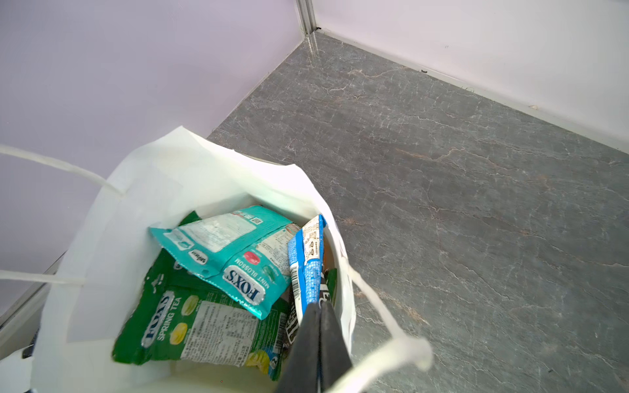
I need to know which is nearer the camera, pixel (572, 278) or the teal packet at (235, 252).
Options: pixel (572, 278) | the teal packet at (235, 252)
the teal packet at (235, 252)
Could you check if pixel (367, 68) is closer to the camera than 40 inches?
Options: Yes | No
Yes
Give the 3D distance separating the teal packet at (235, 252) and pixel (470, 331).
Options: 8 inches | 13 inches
13 inches
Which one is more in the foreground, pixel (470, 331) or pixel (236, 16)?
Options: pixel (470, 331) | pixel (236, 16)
pixel (470, 331)
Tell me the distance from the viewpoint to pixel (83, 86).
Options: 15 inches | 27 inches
15 inches
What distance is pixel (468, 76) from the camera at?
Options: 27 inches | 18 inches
18 inches
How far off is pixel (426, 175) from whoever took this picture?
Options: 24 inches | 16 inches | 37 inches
16 inches
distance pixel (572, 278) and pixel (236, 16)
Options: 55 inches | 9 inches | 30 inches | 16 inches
30 inches
